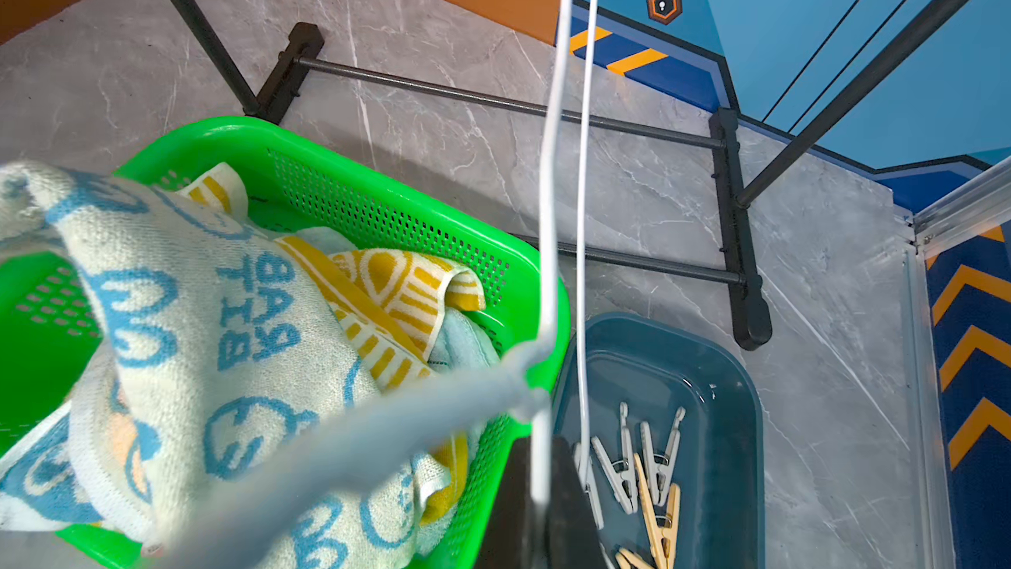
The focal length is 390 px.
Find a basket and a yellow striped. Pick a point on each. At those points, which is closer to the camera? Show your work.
Basket: pixel (305, 187), depth ~ 37.3 cm
Yellow striped: pixel (647, 56), depth ~ 55.6 cm
Compare the depths: 37.3 < 55.6
Answer: basket
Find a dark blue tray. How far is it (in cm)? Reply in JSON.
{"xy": [659, 369], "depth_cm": 38.3}
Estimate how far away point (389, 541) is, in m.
0.232
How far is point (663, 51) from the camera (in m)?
0.542
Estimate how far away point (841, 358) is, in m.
0.423
